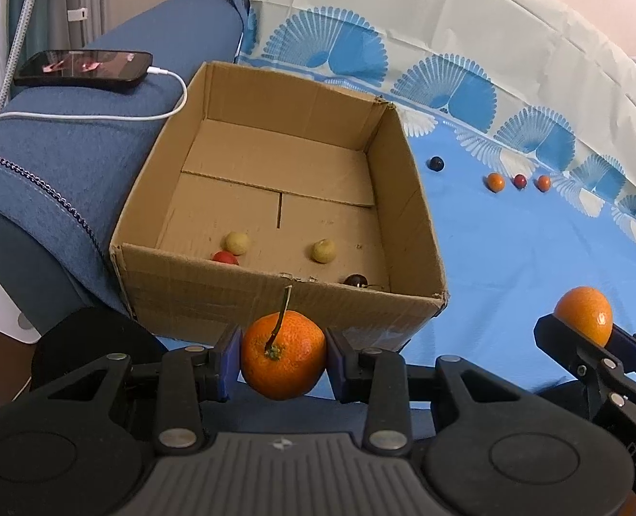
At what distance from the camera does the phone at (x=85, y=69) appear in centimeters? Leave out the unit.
28.5
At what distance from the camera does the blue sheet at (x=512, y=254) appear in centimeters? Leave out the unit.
56.6
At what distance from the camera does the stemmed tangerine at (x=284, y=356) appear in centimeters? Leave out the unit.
12.5
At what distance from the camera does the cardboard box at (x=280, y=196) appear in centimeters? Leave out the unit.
46.2
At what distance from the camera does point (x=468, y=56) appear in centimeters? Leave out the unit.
67.3
